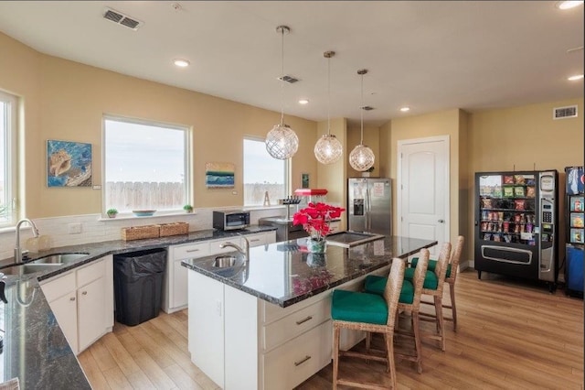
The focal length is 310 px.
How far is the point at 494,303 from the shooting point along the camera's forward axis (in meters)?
3.89

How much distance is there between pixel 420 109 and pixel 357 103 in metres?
1.14

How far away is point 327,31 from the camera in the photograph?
8.63ft

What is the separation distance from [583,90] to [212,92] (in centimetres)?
420

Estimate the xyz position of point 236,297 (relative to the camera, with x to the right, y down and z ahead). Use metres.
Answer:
(-0.37, 0.68, 2.05)

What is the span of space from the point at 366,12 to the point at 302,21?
497mm

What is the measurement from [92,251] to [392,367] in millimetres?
2857

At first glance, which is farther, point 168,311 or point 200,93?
point 200,93

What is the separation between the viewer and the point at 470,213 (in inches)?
216

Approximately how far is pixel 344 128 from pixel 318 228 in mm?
3606

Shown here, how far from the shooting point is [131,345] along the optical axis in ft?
9.39

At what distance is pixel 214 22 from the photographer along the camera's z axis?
251 cm

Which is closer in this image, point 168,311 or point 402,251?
point 402,251

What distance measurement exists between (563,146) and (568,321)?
8.68 ft

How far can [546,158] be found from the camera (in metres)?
4.75

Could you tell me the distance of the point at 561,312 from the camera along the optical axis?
3.62 m

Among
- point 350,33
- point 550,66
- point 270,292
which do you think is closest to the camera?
point 270,292

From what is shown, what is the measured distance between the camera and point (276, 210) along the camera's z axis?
5422 millimetres

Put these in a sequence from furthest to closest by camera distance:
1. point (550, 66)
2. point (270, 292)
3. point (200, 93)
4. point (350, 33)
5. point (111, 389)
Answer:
point (200, 93) → point (550, 66) → point (350, 33) → point (111, 389) → point (270, 292)

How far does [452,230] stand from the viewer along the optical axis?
519cm

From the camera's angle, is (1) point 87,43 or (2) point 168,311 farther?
(2) point 168,311

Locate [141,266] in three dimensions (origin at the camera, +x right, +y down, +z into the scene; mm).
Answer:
(-1587, 753, 3240)

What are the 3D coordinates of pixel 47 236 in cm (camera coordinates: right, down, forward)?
(-241, 41, 304)
